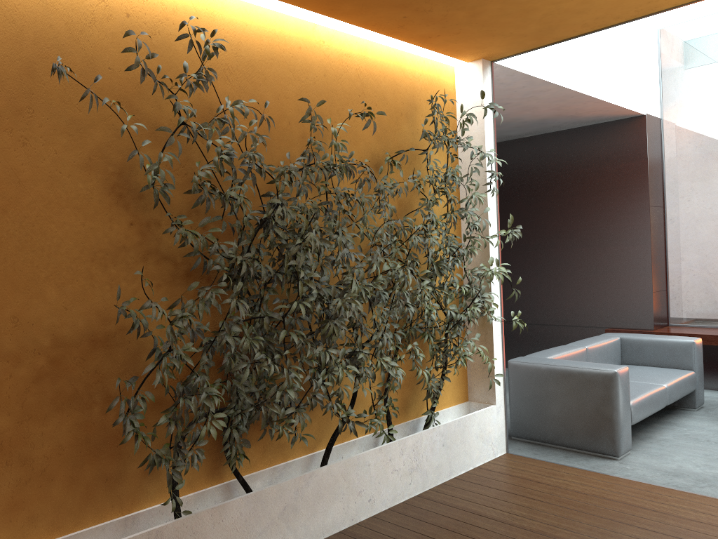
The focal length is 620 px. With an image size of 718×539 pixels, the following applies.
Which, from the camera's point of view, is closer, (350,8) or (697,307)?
(350,8)

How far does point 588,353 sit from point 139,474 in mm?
4174

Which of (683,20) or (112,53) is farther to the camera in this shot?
(683,20)

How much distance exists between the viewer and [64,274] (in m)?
2.74

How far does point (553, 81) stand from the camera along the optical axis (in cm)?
542

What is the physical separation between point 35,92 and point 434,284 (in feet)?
9.15

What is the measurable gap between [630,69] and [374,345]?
4.80m

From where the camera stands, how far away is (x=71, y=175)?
2.77 m

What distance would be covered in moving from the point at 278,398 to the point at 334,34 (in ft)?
7.63

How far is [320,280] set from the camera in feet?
11.1

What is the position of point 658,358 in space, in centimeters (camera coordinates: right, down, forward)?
(287, 86, 595)

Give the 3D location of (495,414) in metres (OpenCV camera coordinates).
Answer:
(1.03, 1.09, 4.68)

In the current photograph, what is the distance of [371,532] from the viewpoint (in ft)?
11.5

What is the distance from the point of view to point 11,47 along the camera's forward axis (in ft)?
8.55

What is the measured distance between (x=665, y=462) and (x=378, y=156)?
298cm

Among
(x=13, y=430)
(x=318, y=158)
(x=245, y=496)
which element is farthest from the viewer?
(x=318, y=158)

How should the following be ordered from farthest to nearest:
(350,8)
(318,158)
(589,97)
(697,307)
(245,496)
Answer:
(697,307) → (589,97) → (350,8) → (318,158) → (245,496)

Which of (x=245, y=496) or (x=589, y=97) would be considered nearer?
(x=245, y=496)

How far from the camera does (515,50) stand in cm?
448

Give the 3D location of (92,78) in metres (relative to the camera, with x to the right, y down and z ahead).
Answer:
(-1.22, -0.87, 2.84)

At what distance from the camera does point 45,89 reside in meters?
2.69

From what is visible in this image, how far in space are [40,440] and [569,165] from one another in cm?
656

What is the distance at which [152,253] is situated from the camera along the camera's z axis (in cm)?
303
